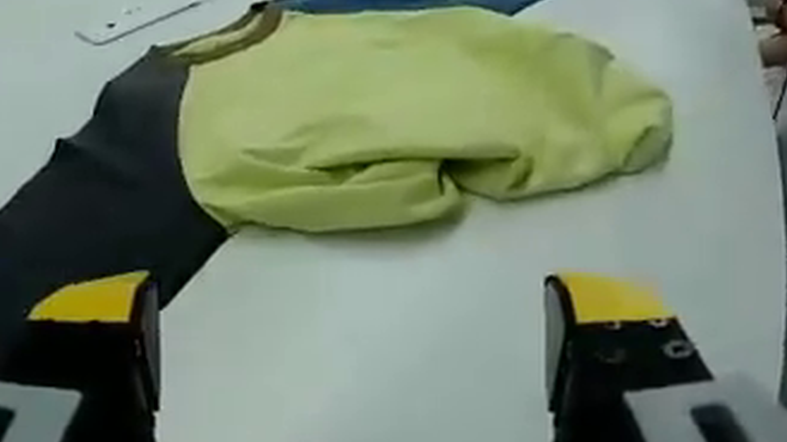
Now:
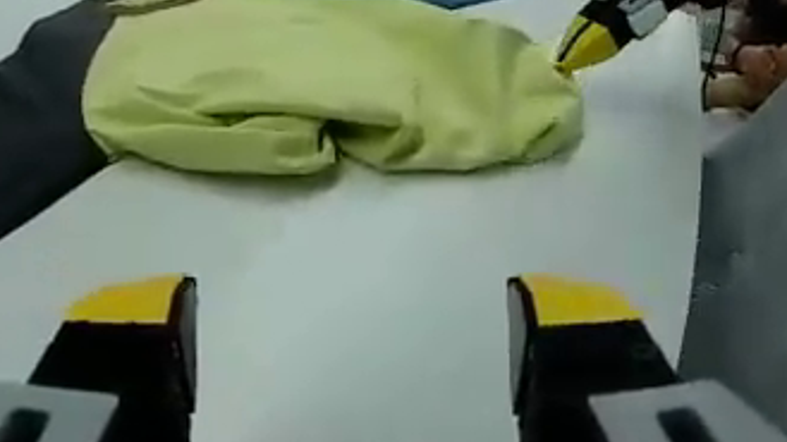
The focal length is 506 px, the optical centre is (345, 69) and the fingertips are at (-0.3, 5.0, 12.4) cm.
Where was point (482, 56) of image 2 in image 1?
[573, 66]
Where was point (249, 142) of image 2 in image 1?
[377, 195]
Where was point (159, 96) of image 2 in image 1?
[263, 155]
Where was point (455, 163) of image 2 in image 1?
[566, 182]
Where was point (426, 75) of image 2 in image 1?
[524, 94]
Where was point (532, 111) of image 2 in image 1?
[628, 117]
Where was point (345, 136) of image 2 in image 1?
[461, 171]
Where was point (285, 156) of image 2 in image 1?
[414, 204]
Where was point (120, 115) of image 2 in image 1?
[232, 183]
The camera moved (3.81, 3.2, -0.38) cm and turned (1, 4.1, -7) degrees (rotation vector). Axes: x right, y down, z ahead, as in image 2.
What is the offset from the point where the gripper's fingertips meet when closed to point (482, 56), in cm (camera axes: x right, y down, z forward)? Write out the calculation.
In image 1: (573, 66)
Lens distortion: too large to triangulate
Depth by eye ≈ 35.1 cm
Right of the camera ≈ 9.7 cm
Down from the camera ≈ -0.9 cm
From the fingertips = (right, down, depth) − fingertips = (9.7, -0.9, 35.1) − (-0.3, 5.0, 12.4) = (10.0, -5.9, 22.7) cm
Is that point where the fingertips would close? no
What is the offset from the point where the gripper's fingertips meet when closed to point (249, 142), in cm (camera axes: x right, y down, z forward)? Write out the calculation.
In image 1: (377, 195)
Lens distortion: small
Without the rotation = (377, 195) rotated by (-1, -4.1, 7) degrees = (325, 205)
Parallax in x = 325 − 249 = 76 px
Pixels from centre = 325 − 345 = -20 px
Depth = (focal length × move right − pixels from centre × move ahead) ÷ parallax = (506 × 3.81 − (-20) × (-0.38)) ÷ 76 = (1927.86 − 7.6) ÷ 76 = 1920.26 ÷ 76 = 25.3 cm
Right of the camera = (x − centre x) × depth ÷ focal length = (249 − 345) × 25.3 ÷ 506 = -4.8 cm
Down from the camera = (y − centre y) × depth ÷ focal length = (142 − 69) × 25.3 ÷ 506 = 3.7 cm
From the fingertips = (right, down, depth) − fingertips = (-4.8, 3.7, 25.3) − (-0.3, 5.0, 12.4) = (-4.5, -1.3, 12.9) cm
Is that point where the fingertips would close? no
